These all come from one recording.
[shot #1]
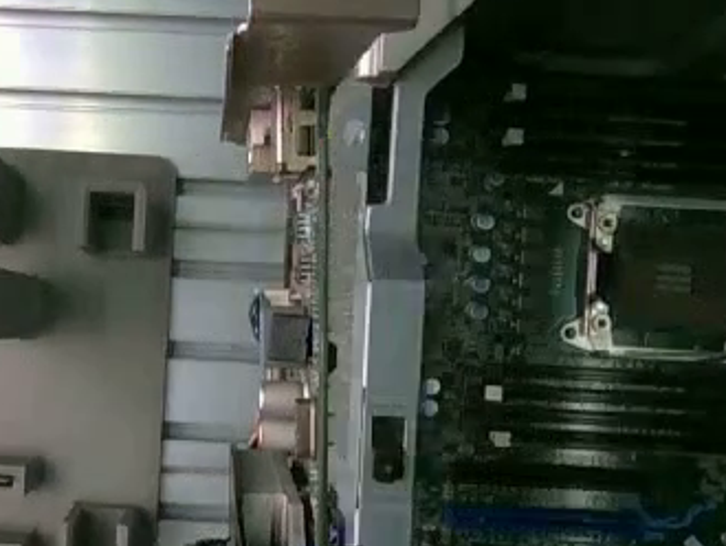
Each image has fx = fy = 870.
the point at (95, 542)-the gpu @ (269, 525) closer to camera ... The gpu @ (269, 525).
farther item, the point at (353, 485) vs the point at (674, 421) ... The point at (674, 421).
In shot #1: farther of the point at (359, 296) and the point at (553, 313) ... The point at (553, 313).
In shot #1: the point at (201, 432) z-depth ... 41 centimetres.
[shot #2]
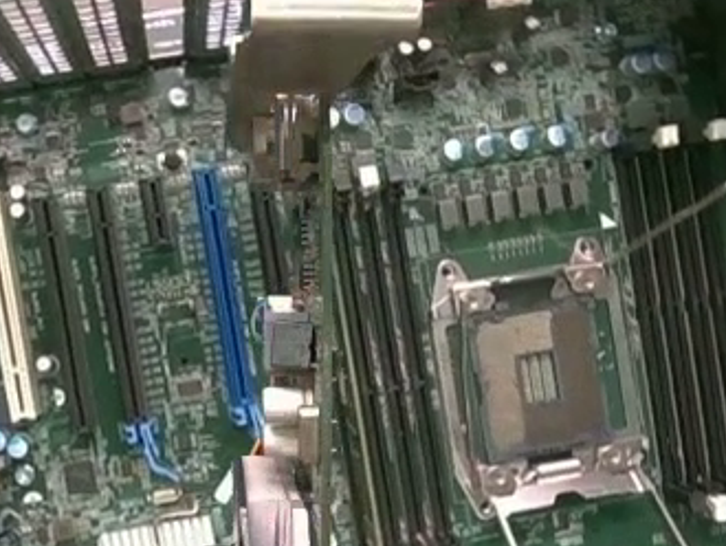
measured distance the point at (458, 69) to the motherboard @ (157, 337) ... 16 centimetres.
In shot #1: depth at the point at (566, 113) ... 43 centimetres.
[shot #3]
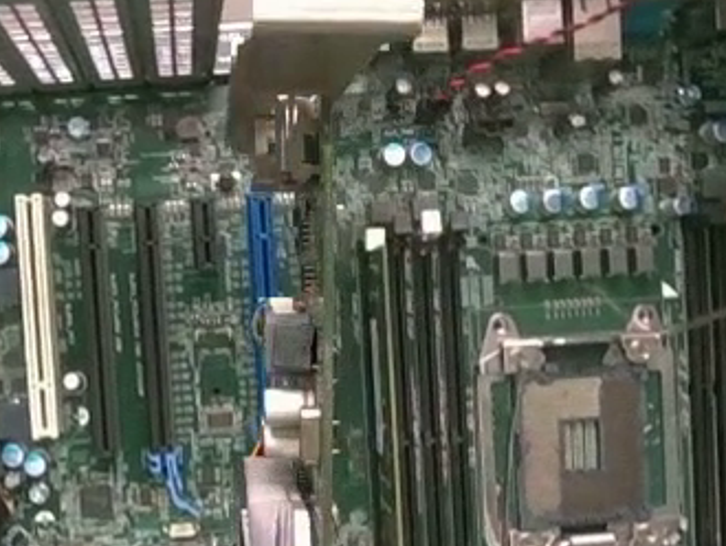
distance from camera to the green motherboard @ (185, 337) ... 31 centimetres.
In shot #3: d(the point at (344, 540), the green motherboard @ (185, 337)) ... 10 centimetres.
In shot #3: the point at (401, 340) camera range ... 32 centimetres.
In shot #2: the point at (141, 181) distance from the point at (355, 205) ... 8 centimetres.
